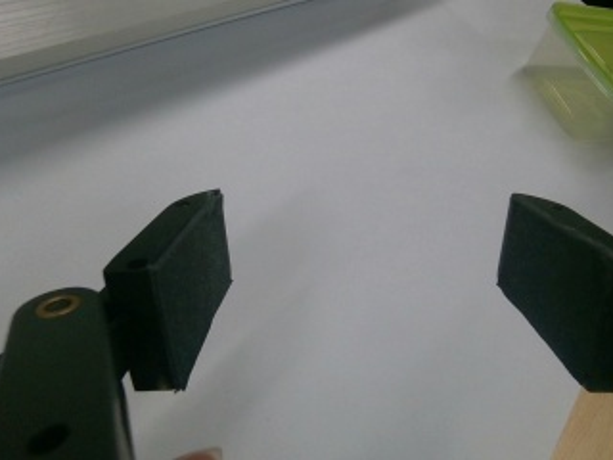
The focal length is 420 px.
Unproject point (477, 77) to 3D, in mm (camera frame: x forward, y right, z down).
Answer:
(313, 134, -119)

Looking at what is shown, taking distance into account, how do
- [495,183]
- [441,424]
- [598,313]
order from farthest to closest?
1. [495,183]
2. [441,424]
3. [598,313]

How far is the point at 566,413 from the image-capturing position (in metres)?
0.190

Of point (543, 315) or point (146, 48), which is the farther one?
point (146, 48)

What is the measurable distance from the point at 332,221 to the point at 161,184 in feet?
0.267

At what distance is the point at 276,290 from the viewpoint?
0.598 feet

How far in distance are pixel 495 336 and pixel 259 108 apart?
17.3 cm

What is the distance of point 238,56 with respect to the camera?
24.8 cm

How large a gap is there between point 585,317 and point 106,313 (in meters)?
0.089

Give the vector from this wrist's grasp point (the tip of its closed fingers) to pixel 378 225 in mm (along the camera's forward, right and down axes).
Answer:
(108, 25, 2)

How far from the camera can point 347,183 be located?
224 millimetres

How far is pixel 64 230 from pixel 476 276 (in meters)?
0.193

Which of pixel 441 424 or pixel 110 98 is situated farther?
pixel 110 98

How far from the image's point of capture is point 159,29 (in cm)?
22.9

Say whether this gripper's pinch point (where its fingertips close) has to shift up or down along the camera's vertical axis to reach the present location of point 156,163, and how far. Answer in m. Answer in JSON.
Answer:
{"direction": "up", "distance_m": 0.026}

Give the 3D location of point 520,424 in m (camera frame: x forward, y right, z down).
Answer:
(0.181, 0.097, 0.088)

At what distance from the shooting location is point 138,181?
191 millimetres

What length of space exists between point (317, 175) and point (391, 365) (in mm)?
102

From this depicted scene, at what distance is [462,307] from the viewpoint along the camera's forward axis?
203 mm

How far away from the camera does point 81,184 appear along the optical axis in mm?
183

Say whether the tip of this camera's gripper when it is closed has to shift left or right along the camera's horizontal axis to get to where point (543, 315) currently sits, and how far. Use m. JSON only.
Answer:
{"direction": "right", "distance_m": 0.041}

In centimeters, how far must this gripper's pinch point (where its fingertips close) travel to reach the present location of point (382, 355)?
9.6

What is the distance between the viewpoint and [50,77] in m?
0.204

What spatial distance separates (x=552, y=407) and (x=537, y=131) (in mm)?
203

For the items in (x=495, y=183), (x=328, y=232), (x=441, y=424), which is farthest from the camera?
(x=495, y=183)

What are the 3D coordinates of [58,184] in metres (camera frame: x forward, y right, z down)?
(0.180, -0.103, -0.019)
